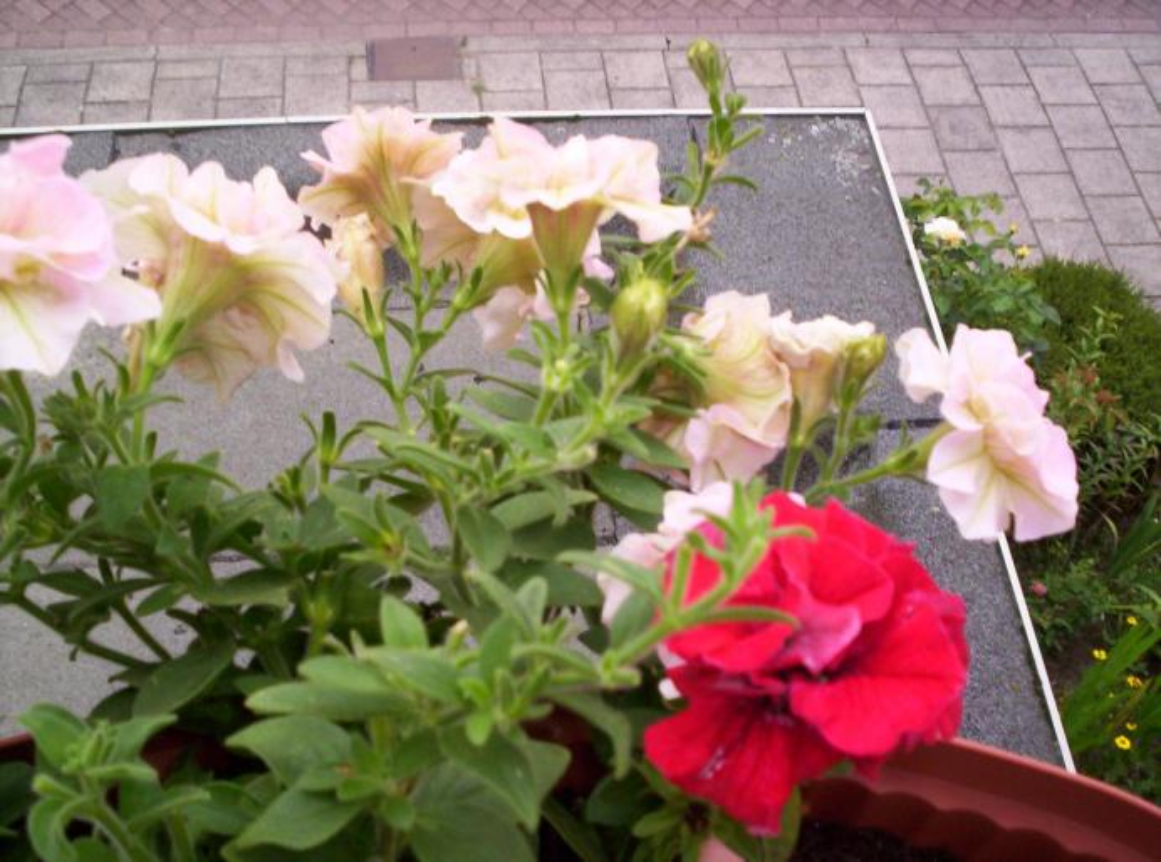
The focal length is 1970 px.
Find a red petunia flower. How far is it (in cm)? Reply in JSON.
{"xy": [812, 668], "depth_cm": 47.7}
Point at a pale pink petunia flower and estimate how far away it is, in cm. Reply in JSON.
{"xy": [994, 438], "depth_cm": 55.1}
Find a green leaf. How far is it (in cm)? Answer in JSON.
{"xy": [326, 701], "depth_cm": 51.0}
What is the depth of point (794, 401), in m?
0.58
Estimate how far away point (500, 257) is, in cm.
59.6
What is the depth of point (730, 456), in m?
0.58
